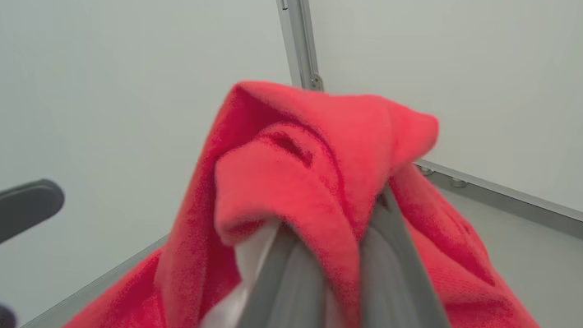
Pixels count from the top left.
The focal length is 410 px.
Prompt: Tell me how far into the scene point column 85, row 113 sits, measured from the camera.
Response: 0.680 metres.

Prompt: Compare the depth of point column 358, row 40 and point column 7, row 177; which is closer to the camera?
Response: Point column 7, row 177.

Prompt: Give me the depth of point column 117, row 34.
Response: 0.660 metres.

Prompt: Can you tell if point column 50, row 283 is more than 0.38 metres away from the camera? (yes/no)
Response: Yes.

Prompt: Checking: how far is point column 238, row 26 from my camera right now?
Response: 0.790 metres.

